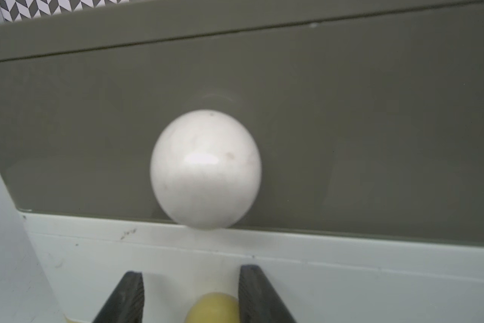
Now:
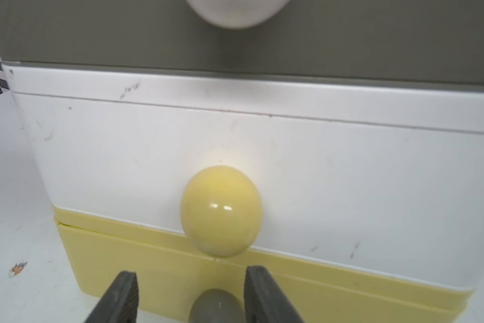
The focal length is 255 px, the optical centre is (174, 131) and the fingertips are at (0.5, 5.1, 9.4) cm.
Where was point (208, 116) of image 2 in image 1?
[200, 255]
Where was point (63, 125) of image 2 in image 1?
[72, 257]
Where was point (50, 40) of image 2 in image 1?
[57, 192]
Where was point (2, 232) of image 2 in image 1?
out of view
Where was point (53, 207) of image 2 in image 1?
[66, 318]
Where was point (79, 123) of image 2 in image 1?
[86, 256]
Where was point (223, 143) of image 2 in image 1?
[216, 275]
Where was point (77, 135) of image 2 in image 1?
[85, 264]
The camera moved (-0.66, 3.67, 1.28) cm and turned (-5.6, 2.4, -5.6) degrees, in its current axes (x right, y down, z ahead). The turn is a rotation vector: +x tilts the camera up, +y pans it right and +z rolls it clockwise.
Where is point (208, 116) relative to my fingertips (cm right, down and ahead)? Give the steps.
Match in image 1: (200, 255)
Lens distortion: small, but non-square pixels can throw off triangulation
Depth ≈ 9.0 cm
Right of the camera = (x − centre x) × depth ÷ focal length = (208 − 174) × 9.0 ÷ 255 = 1.2 cm
Down from the camera = (y − centre y) × depth ÷ focal length = (116 − 131) × 9.0 ÷ 255 = -0.5 cm
From the fingertips = (right, down, depth) − fingertips = (1.2, -0.5, 9.0) − (0.5, 5.1, 9.4) = (0.7, -5.6, -0.4) cm
Between the fingers? no
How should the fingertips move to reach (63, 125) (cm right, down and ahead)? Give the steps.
Match in image 1: (72, 257)
Lens distortion: small, but non-square pixels can throw off triangulation
Depth ≈ 10.9 cm
Right of the camera = (x − centre x) × depth ÷ focal length = (63 − 174) × 10.9 ÷ 255 = -4.7 cm
Down from the camera = (y − centre y) × depth ÷ focal length = (125 − 131) × 10.9 ÷ 255 = -0.3 cm
From the fingertips = (right, down, depth) − fingertips = (-4.7, -0.3, 10.9) − (0.5, 5.1, 9.4) = (-5.2, -5.4, 1.5) cm
Between the fingers? no
